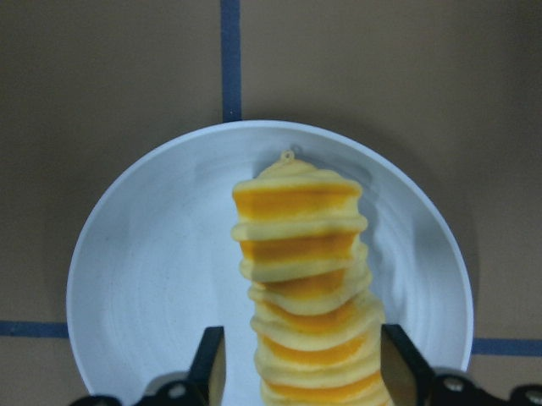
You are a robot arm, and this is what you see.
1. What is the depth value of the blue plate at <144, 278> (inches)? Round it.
Its depth is about 9 inches.
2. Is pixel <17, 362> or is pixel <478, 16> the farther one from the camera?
Pixel <17, 362> is the more distant one.
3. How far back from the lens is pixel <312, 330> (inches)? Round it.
The camera is 7 inches from pixel <312, 330>.
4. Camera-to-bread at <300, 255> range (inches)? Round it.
Estimated at 7 inches.
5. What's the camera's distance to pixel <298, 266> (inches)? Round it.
I'd say 7 inches.
